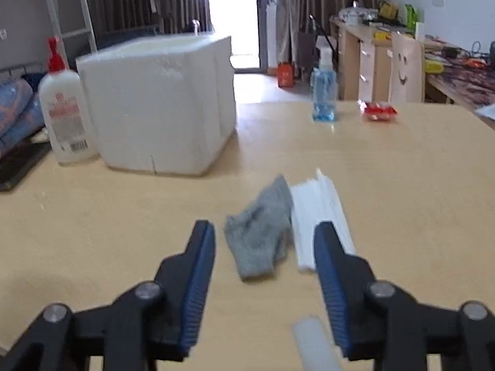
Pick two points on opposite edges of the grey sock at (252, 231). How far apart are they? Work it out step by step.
Real size: about 6.2 cm
Edges: (226, 241), (290, 219)
Size in pixels = sqrt((290 - 226)^2 + (241 - 219)^2) = 68 px
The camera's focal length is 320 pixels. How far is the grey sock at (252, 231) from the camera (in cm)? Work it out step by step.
Depth = focal length * real size / size in pixels = 320 * 6.2 / 68 = 29.2 cm
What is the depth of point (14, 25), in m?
2.13
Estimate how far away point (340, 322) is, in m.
0.07
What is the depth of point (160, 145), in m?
0.39
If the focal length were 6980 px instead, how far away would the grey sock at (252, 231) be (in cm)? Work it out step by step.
Depth = focal length * real size / size in pixels = 6980 * 6.2 / 68 = 636.4 cm
